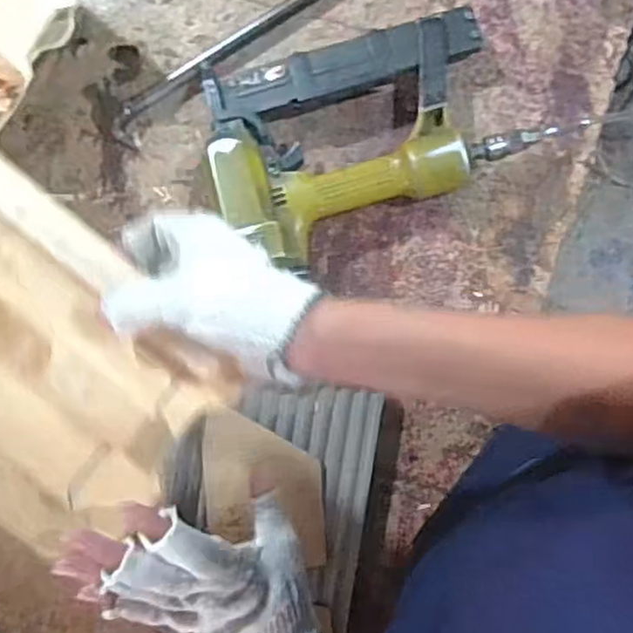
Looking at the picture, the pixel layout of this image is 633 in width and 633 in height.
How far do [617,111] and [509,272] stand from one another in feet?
2.803

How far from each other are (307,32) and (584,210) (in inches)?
33.07

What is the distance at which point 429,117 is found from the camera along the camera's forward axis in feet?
2.119

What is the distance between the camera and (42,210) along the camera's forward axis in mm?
432

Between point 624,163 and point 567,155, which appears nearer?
point 567,155

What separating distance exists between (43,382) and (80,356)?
0.033m

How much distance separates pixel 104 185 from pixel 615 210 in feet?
3.349

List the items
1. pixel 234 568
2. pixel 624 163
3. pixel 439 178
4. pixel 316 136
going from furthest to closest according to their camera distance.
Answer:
pixel 624 163 → pixel 316 136 → pixel 439 178 → pixel 234 568

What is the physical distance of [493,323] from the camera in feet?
1.187

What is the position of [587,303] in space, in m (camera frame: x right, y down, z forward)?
(0.572, -0.027, 1.346)

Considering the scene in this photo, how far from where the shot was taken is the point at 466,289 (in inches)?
26.21

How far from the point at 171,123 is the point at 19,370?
364mm

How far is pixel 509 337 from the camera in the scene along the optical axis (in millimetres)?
361

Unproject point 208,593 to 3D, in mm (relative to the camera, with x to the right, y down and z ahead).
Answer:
(-71, 184, 431)

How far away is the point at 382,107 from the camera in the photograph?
0.682 metres

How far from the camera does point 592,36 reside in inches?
25.71

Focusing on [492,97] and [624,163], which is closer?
[492,97]

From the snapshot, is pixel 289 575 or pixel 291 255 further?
pixel 291 255

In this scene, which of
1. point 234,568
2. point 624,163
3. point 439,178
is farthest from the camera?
point 624,163

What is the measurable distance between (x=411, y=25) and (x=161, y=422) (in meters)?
0.448

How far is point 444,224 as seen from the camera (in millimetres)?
672

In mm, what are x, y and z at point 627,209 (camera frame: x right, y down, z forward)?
(637, -218, 1315)

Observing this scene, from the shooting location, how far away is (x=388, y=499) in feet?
2.194
